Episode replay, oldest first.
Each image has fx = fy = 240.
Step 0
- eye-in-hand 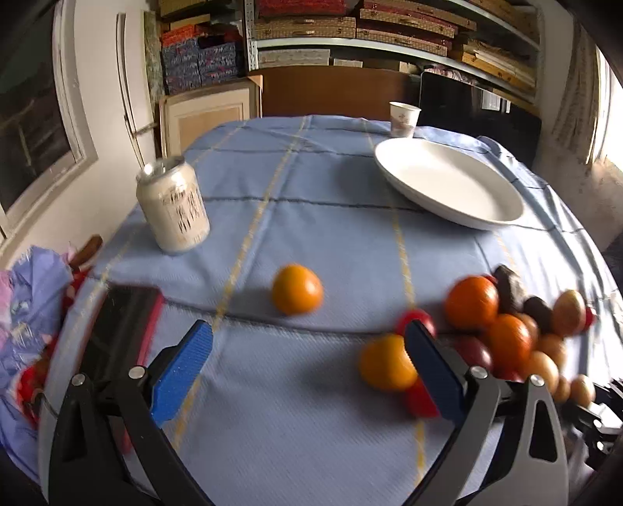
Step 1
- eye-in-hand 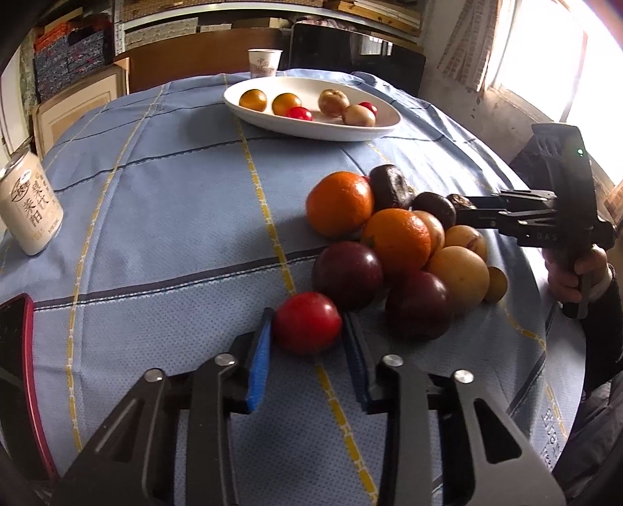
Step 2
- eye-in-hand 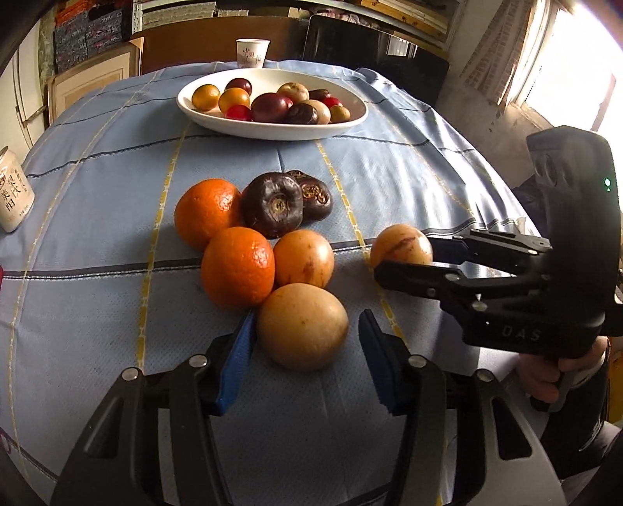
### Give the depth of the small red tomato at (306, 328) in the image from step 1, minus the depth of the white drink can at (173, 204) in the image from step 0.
-90 mm

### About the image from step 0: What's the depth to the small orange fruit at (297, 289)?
167 mm

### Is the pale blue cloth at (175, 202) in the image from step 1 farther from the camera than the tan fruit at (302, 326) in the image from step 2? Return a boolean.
True

